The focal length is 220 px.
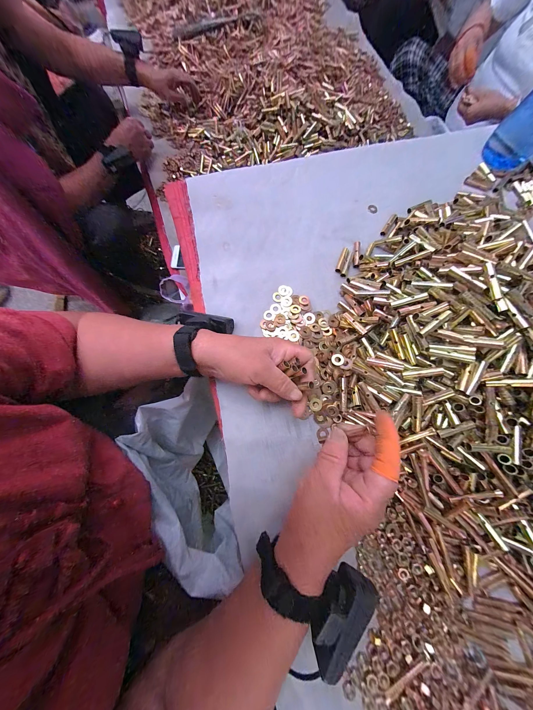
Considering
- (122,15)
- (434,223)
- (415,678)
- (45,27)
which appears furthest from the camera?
(122,15)

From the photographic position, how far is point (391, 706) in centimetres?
22.9

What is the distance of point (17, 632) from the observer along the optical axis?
13.9cm

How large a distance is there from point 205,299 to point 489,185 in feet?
1.84

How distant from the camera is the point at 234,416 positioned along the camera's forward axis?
293mm

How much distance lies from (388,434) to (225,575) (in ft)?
1.02

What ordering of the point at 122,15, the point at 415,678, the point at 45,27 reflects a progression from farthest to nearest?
the point at 122,15 → the point at 45,27 → the point at 415,678

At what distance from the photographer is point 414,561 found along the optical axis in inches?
9.99

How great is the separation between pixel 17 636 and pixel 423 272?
1.577 feet

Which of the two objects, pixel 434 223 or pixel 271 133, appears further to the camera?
pixel 271 133

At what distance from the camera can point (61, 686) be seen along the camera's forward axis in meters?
0.17

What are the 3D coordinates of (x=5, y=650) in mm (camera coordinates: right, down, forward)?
(-155, 176, 133)

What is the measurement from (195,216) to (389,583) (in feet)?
1.84

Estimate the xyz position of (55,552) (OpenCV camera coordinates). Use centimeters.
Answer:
(-15.9, 14.9, 16.8)

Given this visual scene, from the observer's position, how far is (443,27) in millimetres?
1076

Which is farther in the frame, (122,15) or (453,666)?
(122,15)

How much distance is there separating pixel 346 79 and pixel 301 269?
0.86 metres

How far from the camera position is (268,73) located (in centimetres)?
66.9

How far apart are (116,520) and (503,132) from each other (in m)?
0.87

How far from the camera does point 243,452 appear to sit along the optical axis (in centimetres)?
28.4

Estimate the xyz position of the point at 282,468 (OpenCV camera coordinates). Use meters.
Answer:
(0.020, 0.142, 0.279)

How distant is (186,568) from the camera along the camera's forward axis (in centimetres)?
30.7
